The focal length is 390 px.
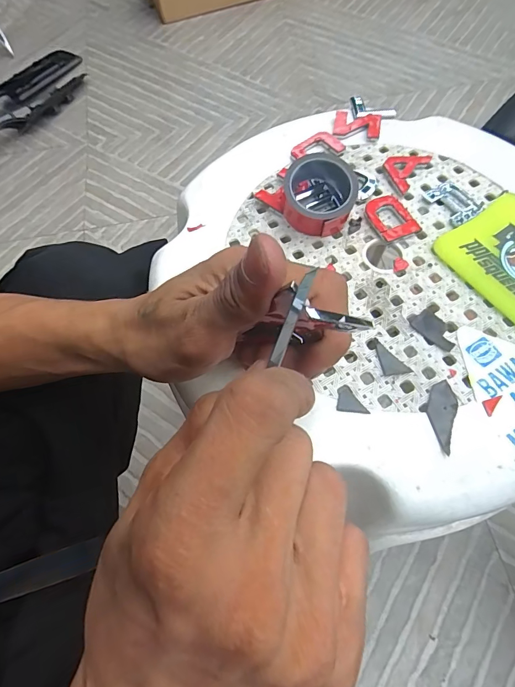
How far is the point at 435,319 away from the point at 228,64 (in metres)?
1.145

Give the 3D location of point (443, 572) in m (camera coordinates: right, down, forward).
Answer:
(0.265, 0.325, 0.559)

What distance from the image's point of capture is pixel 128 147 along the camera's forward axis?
96.7 cm

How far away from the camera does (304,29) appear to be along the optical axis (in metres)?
1.123

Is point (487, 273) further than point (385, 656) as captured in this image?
No

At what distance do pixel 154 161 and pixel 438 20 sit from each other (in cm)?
91.3

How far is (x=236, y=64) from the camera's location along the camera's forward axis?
3.557 feet

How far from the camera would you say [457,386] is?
0.226 metres

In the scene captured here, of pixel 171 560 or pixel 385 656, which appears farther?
pixel 385 656

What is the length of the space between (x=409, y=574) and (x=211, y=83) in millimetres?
1183

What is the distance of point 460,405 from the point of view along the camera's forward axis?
22.0cm

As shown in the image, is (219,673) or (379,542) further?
(379,542)

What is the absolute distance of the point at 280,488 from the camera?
112 millimetres

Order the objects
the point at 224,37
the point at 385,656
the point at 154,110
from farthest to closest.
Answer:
the point at 224,37
the point at 154,110
the point at 385,656

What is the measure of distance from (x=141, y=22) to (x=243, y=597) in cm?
151.6

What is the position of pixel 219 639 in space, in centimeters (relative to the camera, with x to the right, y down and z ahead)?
(-0.9, 7.1, 9.4)

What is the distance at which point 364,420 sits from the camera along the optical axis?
220 millimetres

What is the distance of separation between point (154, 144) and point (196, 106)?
0.160m

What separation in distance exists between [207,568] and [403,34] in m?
1.436

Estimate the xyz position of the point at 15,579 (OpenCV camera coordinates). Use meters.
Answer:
(-0.192, 0.187, 0.313)

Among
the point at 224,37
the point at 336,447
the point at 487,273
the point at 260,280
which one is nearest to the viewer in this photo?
the point at 260,280

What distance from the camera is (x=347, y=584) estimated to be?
0.403 feet

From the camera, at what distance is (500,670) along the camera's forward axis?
50.7 cm
